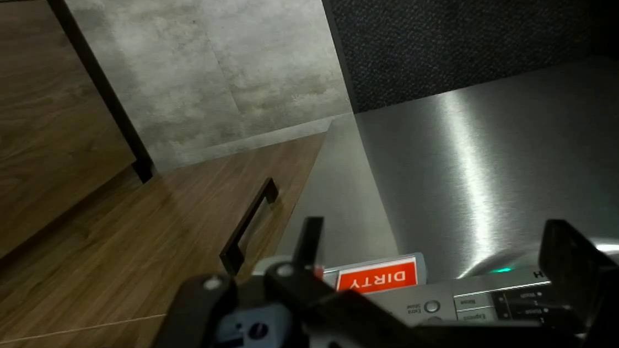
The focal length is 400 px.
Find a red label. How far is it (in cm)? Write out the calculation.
Location: (371, 280)
Endpoints: (337, 284), (415, 273)
Apparent span = √((415 - 337)² + (284 - 273)²) = 79 px
Real span ≈ 7.7 cm
Depth = focal length × real span / apparent span = 400 × 7.7 / 79 = 39.0 cm
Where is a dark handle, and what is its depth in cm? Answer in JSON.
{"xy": [231, 253], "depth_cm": 51.3}
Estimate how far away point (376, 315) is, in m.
0.089
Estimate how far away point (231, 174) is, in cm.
87.8
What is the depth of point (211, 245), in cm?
60.5
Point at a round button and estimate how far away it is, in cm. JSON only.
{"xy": [432, 305], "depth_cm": 33.0}
